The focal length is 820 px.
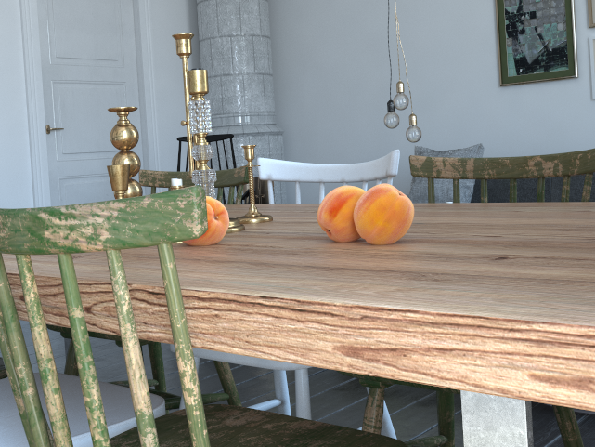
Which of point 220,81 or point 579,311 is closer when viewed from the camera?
point 579,311

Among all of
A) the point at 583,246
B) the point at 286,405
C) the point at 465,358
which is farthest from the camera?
the point at 286,405

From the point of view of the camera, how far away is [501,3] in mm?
5591

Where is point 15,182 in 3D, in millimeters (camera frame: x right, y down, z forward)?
(-1974, -289, 5733)

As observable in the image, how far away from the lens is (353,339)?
0.72 metres

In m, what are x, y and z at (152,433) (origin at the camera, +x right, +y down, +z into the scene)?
(-0.15, 0.22, 0.88)

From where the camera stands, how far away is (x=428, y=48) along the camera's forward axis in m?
6.03

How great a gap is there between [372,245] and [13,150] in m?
5.04

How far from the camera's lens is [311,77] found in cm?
678

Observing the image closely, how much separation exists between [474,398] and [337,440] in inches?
11.6

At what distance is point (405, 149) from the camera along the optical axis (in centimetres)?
626

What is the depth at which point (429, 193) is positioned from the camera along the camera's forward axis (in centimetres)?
187

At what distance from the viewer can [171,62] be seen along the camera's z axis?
6.78 metres

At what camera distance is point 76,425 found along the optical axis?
133 cm

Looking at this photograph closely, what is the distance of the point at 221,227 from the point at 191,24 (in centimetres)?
596

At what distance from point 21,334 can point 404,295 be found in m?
0.47

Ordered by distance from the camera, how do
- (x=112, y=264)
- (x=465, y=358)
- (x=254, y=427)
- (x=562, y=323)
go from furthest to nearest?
(x=254, y=427) > (x=112, y=264) > (x=465, y=358) > (x=562, y=323)

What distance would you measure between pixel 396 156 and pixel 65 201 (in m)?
4.63

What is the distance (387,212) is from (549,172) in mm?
715

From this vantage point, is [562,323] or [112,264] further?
[112,264]

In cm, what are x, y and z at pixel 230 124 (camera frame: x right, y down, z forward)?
(-54, -81, 662)

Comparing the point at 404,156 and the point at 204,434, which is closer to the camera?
the point at 204,434

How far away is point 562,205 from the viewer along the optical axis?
1565mm
